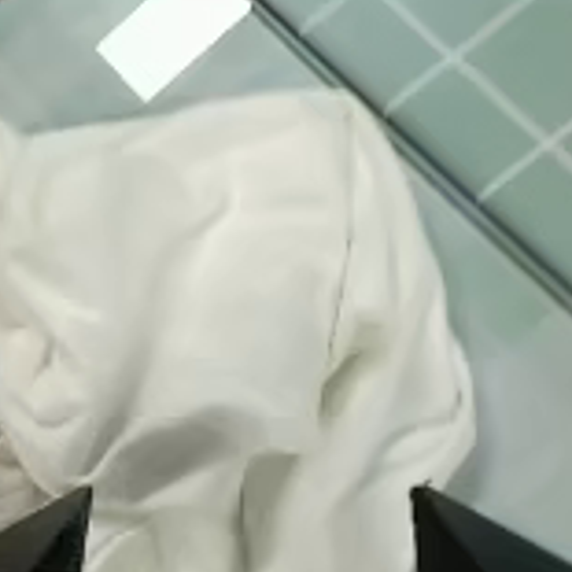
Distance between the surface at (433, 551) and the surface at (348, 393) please ~14.2 centimetres
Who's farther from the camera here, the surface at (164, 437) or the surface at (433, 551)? the surface at (164, 437)
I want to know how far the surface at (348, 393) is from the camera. ~31.9 centimetres
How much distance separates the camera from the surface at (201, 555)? ~31.2 centimetres
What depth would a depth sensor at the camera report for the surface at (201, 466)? ~31.6 centimetres
